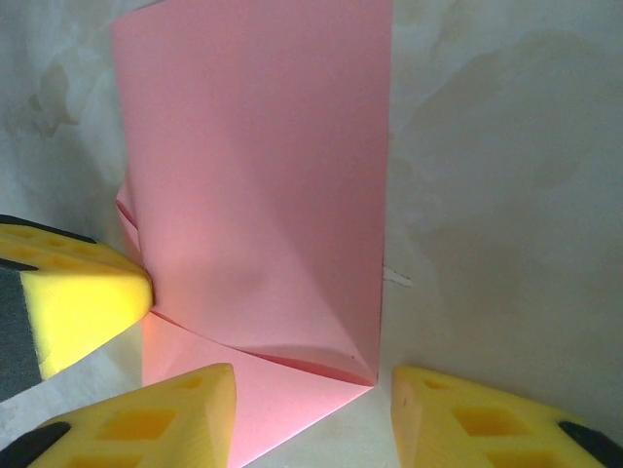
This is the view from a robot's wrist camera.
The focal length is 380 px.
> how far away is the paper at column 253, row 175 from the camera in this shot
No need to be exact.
approx. 11 cm
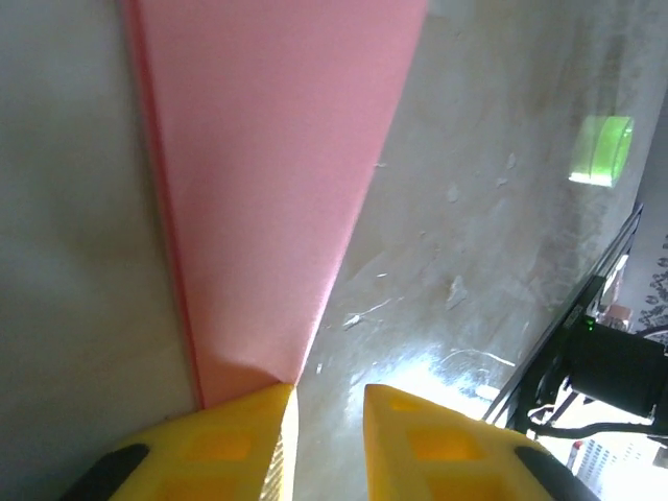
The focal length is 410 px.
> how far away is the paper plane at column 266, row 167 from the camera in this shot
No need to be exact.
approx. 8 cm
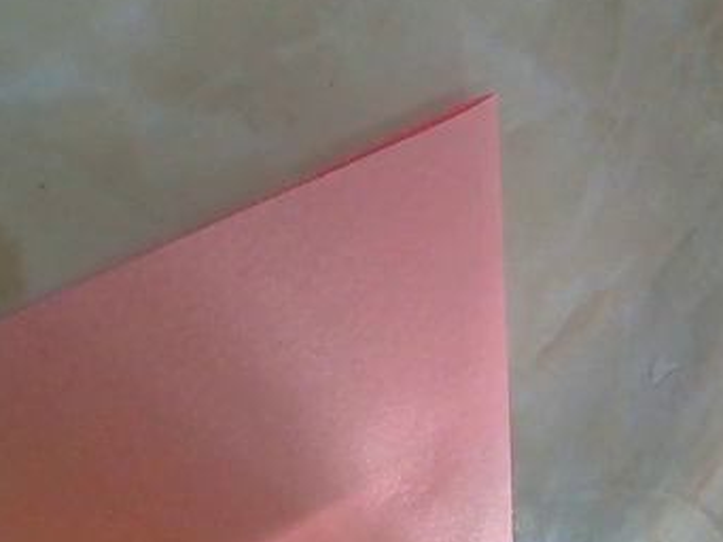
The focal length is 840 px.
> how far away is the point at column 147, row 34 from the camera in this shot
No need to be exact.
approx. 7 cm
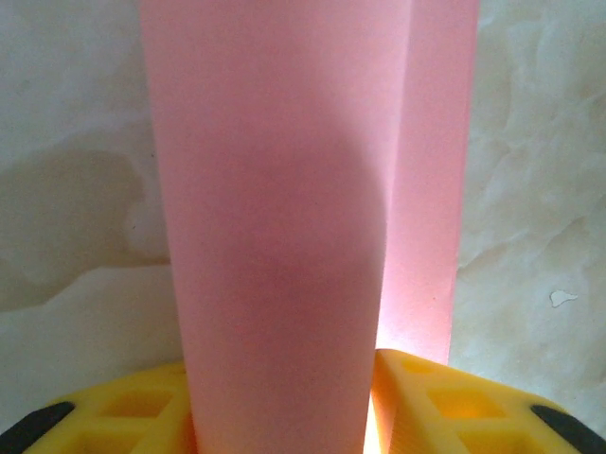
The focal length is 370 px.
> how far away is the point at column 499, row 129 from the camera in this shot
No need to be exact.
approx. 10 cm
